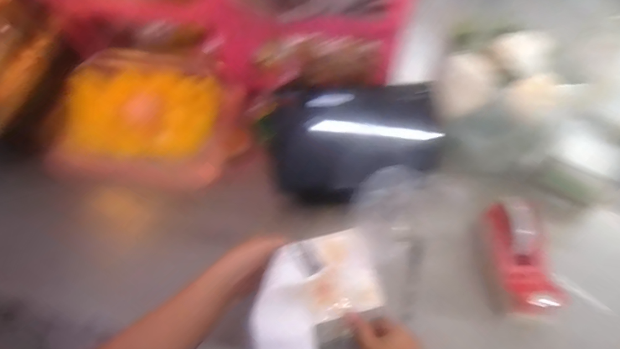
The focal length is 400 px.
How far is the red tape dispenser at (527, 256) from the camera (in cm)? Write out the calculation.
Edges: (499, 199), (539, 313)
Actual size ~ 17.1 cm
Size in pixels = sqrt((539 - 499)**2 + (313 - 199)**2) = 121 px
Distance = focal length * actual size / size in pixels = 400 * 17.1 / 121 = 56.5 cm
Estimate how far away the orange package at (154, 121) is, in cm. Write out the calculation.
Edges: (45, 121), (237, 121)
Actual size ~ 35.6 cm
Size in pixels = 237 - 45 = 192 px
Distance = focal length * actual size / size in pixels = 400 * 35.6 / 192 = 74.2 cm
